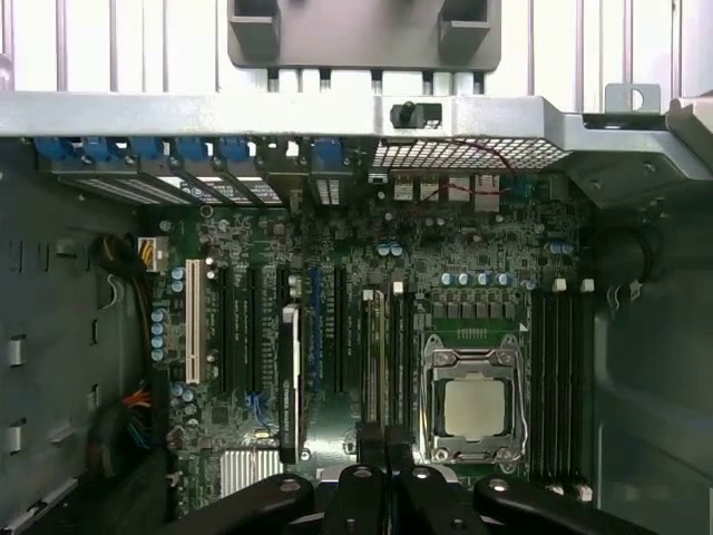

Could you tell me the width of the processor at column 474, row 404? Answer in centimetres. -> approximately 4.4 cm
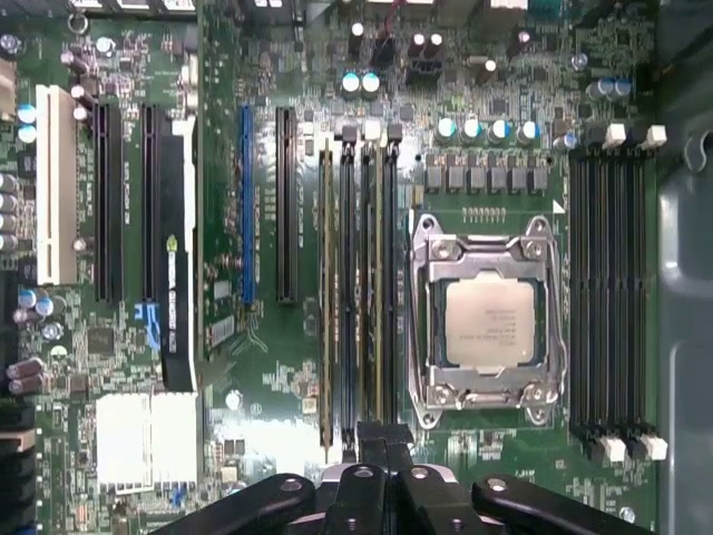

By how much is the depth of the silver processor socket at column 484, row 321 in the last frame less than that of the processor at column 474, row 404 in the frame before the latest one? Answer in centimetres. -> 10.5 cm
